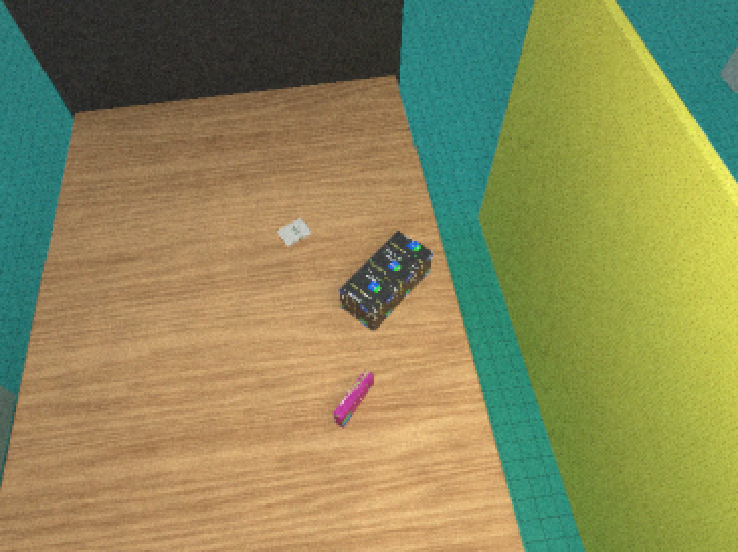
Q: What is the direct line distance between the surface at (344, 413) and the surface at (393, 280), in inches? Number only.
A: 9.4
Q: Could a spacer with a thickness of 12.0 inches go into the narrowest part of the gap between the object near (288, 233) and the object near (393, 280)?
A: no
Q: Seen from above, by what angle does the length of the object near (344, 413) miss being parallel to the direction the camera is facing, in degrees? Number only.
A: 34
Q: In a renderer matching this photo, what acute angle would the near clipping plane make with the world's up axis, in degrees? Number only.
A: 56
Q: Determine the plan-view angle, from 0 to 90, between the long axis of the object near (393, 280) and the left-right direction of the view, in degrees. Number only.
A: 51
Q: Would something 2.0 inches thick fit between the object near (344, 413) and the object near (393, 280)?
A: yes
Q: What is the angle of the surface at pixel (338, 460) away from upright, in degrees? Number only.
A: 90
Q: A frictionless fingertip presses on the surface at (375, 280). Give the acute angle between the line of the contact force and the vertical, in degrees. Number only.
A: 0
